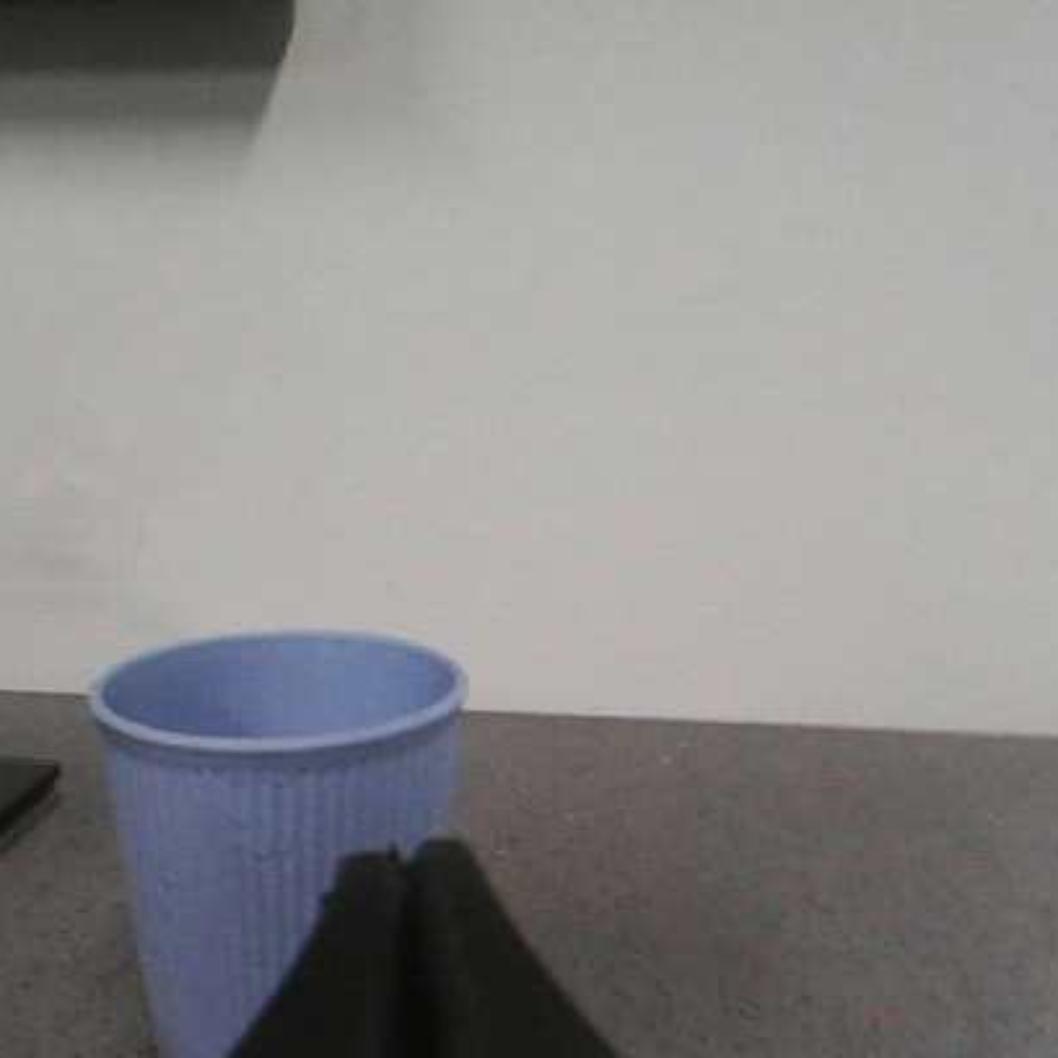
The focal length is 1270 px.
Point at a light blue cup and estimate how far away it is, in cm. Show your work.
Location: (276, 831)
Endpoints: (128, 885), (446, 824)
Size in pixels = √((446 - 128)² + (885 - 824)²) = 324 px
Physical size ≈ 6.8 cm
Distance from the camera = focal length × physical size / size in pixels = 1270 × 6.8 / 324 = 26.7 cm
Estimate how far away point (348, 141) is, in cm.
53.9
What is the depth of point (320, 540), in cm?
58.0
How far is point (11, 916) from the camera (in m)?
0.398
